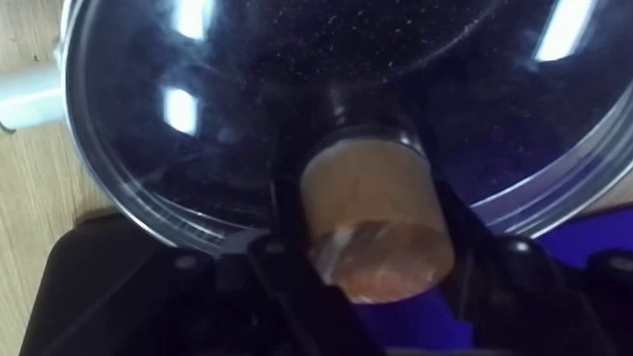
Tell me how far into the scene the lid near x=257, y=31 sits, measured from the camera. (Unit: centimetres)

I'd say 15.1 cm.

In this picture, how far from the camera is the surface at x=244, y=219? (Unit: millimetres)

Somewhere near 195 mm.

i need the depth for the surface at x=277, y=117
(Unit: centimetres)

That's 17.0 cm.

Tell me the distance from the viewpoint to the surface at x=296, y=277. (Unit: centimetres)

11.2 cm or so.

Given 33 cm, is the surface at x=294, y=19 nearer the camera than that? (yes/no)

Yes.

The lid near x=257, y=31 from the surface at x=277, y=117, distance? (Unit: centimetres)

Close to 2.8 cm.

